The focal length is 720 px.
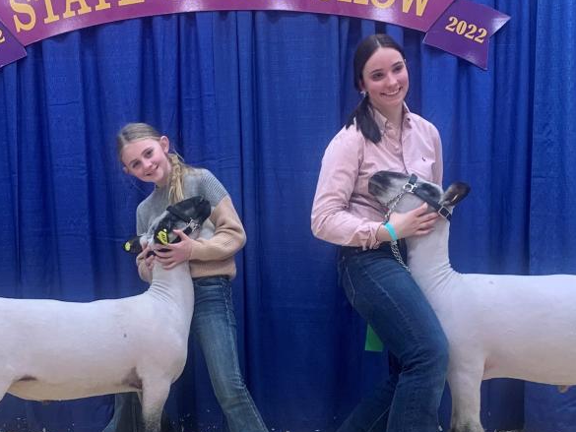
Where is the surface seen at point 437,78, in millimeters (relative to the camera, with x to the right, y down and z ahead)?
(676, -621, 3252)

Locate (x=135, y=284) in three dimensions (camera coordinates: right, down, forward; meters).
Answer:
(-0.72, 0.33, 3.41)

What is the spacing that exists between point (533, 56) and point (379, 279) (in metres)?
1.50

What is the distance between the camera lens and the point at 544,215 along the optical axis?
3.18 meters

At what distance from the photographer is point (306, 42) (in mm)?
3287

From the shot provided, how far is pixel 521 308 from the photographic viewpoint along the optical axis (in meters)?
2.45

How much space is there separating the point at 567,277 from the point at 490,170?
2.84 ft

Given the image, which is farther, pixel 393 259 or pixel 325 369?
pixel 325 369

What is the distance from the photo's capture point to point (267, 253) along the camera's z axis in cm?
333

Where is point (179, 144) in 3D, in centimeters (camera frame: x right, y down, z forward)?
(-50, -33, 337)

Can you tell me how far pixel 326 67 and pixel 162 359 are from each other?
1508 mm

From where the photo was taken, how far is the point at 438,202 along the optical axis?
2435mm

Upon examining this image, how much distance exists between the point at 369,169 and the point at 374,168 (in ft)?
0.06

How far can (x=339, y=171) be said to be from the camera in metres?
2.46

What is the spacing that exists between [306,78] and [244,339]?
1238 mm

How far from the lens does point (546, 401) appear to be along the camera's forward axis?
10.6 ft

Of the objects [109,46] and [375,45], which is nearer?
[375,45]

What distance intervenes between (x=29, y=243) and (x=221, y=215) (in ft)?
3.71

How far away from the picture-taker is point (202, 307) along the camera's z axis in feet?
9.32

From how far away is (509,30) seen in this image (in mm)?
3265

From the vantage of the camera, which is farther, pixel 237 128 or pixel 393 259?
pixel 237 128
